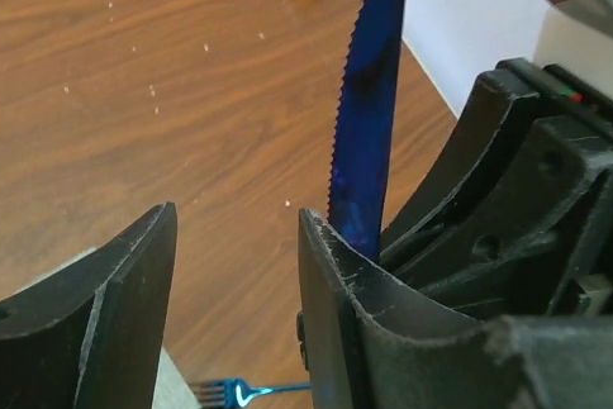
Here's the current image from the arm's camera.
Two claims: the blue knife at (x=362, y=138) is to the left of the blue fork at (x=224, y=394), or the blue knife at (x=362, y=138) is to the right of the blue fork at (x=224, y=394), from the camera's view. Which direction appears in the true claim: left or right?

right

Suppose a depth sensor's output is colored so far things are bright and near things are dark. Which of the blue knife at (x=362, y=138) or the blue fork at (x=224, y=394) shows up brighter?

the blue fork

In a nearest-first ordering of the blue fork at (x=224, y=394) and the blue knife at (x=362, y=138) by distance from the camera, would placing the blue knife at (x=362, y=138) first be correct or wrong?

correct

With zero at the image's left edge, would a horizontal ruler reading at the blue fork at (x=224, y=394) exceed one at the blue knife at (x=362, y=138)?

no

